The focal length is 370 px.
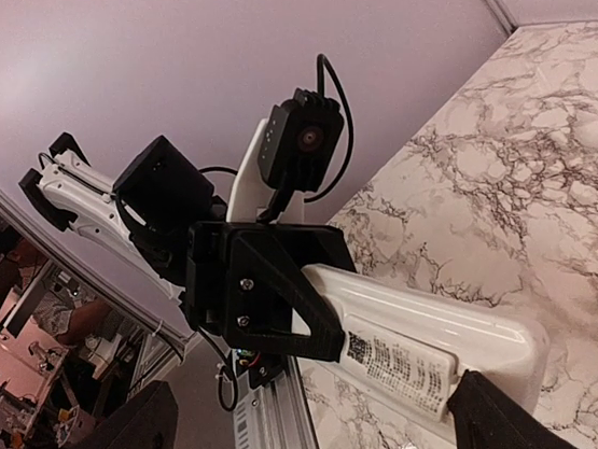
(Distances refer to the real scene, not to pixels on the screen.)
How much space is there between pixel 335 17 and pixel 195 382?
729 mm

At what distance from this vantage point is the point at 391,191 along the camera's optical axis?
57.6 cm

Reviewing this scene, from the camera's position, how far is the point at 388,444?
0.939 feet

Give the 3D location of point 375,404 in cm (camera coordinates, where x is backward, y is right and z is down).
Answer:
(-33.0, 7.4, 17.7)

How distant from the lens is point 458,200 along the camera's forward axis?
43.6 centimetres

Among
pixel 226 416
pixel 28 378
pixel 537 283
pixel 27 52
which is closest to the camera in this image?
pixel 537 283

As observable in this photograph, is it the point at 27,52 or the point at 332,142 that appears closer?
the point at 332,142

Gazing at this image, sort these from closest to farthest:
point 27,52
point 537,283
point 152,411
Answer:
point 152,411 < point 537,283 < point 27,52

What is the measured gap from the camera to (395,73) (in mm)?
671

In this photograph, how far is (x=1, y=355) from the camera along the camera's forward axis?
260.4 centimetres

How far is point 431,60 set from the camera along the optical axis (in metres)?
0.67

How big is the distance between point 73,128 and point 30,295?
1.678ft

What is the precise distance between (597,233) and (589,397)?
147 mm

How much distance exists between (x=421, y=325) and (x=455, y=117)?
21.50 inches

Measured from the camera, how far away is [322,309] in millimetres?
157

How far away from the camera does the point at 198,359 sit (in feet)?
2.28

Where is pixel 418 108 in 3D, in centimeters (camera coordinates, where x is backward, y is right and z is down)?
(-70.2, 24.2, -23.5)

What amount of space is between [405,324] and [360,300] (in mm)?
26

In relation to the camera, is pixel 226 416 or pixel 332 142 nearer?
pixel 332 142

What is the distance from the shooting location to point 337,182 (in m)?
0.73

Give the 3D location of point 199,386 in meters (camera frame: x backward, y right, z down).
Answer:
(-0.618, -0.181, 0.294)

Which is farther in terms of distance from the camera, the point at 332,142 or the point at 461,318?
the point at 332,142

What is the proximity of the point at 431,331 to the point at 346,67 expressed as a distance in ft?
2.08
